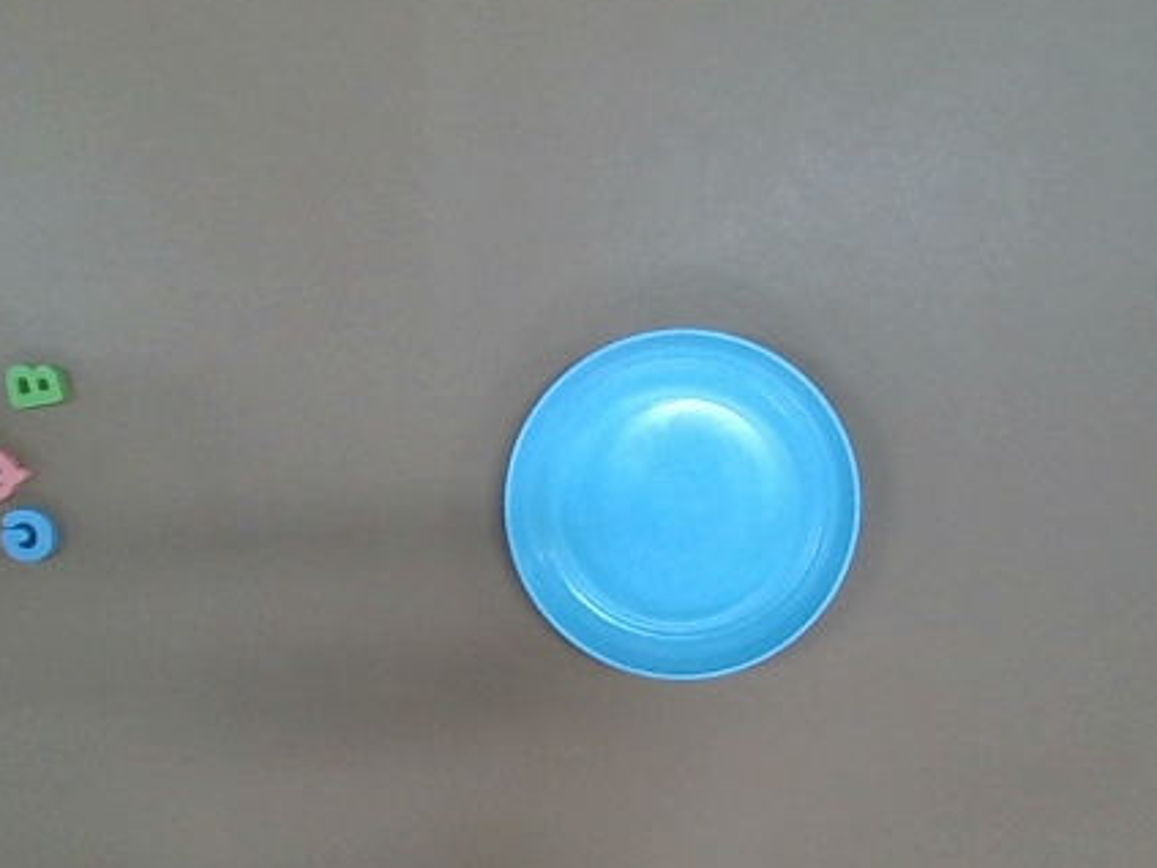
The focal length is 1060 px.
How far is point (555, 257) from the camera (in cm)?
58.9
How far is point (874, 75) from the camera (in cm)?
56.4
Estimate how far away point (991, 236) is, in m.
0.577
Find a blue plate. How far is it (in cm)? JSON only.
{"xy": [683, 500], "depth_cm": 60.7}
